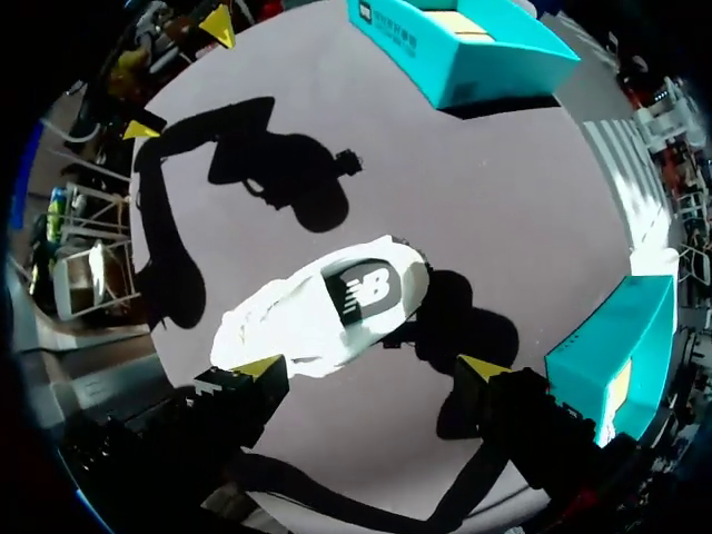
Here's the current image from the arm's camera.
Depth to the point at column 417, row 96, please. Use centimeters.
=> It's about 28.4 centimeters away.
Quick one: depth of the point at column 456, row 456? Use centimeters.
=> I'd say 27.8 centimeters.
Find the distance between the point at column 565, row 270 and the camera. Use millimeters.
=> About 276 millimeters from the camera.
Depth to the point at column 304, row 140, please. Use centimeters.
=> It's roughly 28.9 centimeters from the lens.
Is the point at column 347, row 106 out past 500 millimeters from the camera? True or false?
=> False
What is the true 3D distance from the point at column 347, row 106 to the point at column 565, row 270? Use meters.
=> Roughly 0.422 meters.
